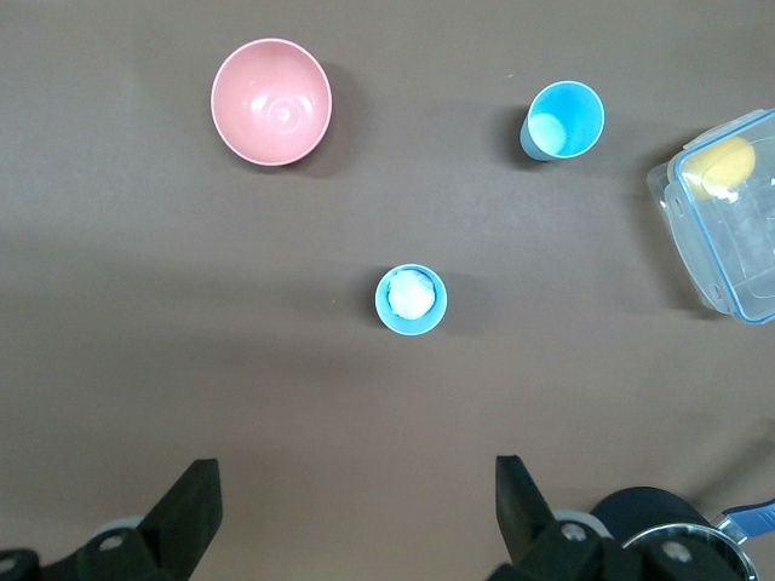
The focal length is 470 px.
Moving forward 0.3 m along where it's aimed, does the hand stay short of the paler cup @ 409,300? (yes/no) Yes
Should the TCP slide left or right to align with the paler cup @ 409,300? right
